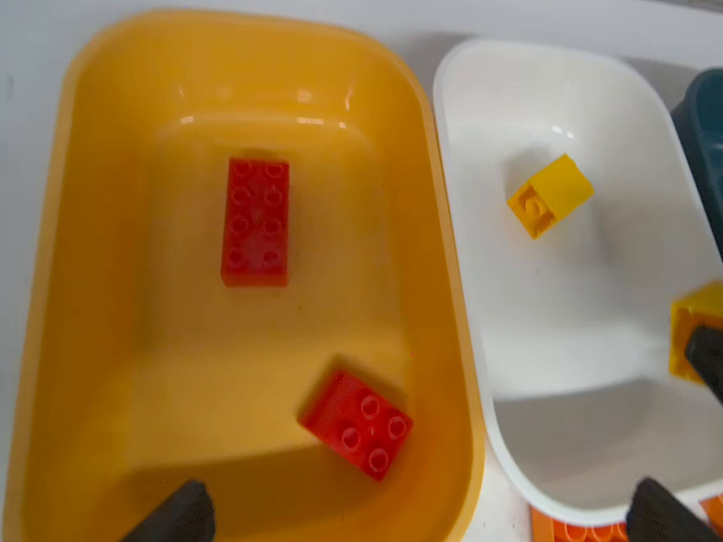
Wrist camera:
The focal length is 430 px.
Query: How far left/right must the TCP travel to sit in line with the yellow lego near (558, 188)?
Result: 90 mm right
Query: Are my fingertips within 54 mm of the glossy red studded brick near (353, 417)?
Result: nope
Query: How far forward along the gripper's pointing direction does the yellow tray near (173, 369) sit relative to the gripper's fingertips?
Result: 103 mm
Query: What's the depth of the yellow lego near (558, 188) in this frame?
Result: 274 mm
Query: lateral delta fingertips to the yellow tray near (173, 369)
Result: 119 mm left
